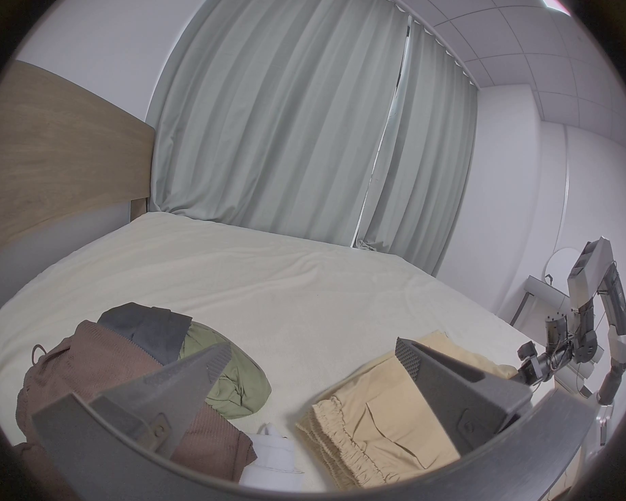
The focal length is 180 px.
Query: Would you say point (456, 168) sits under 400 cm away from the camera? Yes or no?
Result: yes
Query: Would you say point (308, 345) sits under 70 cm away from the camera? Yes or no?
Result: yes
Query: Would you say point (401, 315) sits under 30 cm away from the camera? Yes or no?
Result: no
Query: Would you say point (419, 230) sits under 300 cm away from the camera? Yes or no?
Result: yes
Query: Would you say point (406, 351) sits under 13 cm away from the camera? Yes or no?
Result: yes
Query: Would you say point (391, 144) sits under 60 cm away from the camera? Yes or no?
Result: no
